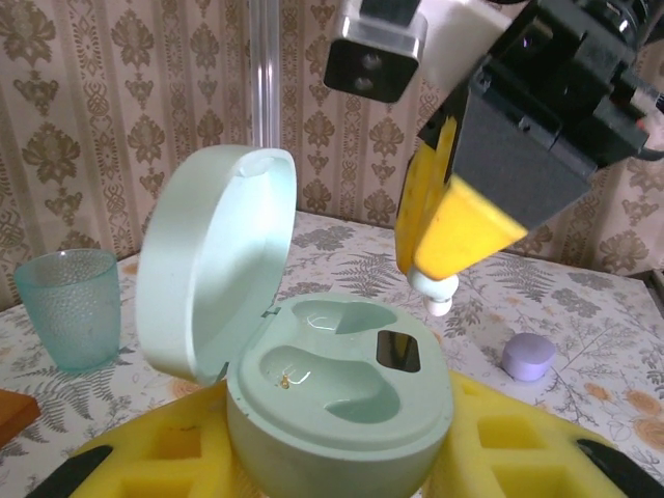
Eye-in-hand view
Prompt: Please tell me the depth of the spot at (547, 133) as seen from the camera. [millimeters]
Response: About 154 mm.

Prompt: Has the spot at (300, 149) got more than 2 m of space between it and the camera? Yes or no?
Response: No.

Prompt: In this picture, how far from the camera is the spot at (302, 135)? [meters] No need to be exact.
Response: About 0.83 m.

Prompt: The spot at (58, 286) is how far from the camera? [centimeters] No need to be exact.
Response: About 32 cm.

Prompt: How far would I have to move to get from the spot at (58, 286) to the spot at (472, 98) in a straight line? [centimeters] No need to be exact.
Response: About 33 cm.

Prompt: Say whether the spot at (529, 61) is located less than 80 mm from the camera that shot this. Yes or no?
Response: No.

